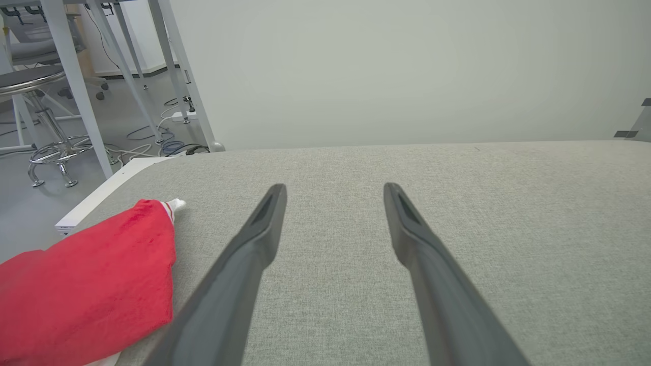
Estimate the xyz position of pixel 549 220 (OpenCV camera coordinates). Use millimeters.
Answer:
(260, 53, 277)

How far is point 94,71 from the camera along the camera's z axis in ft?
7.986

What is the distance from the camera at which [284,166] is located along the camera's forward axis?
1.329ft

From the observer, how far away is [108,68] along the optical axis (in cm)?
242.3

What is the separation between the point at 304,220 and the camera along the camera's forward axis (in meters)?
0.298

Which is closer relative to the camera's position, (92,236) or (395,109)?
(92,236)

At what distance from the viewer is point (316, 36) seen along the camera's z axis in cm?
55.2

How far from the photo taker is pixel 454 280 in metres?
0.062

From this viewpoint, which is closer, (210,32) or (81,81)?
(210,32)

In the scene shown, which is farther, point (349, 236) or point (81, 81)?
point (81, 81)

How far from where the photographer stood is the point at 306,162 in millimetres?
414

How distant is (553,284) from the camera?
21.7cm

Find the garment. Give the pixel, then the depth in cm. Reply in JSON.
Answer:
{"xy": [92, 284], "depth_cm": 18.5}

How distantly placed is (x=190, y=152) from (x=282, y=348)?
114.0cm

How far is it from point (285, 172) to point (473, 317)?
0.348 metres

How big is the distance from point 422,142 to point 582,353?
1.862ft

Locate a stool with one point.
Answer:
[35, 91]

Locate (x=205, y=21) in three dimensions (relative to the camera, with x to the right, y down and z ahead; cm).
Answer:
(-27.1, -35.1, 55.2)

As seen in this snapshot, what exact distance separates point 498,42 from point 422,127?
24.1cm
